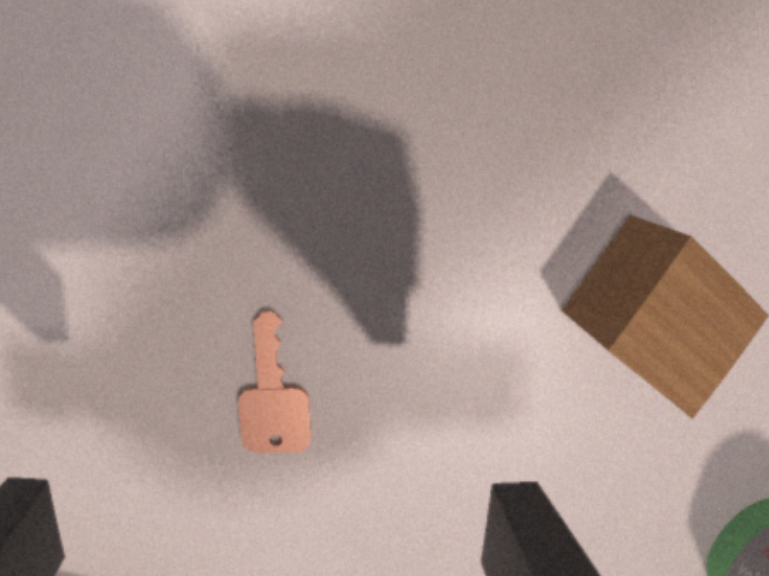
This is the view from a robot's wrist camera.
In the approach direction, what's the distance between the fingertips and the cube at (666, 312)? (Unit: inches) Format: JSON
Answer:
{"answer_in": 1.4}
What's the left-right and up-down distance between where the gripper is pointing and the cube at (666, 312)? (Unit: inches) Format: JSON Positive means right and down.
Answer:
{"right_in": 3.8, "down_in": -1.3}
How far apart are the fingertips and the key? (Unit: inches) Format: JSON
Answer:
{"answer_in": 2.8}
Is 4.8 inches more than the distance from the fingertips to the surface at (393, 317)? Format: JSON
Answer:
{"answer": true}
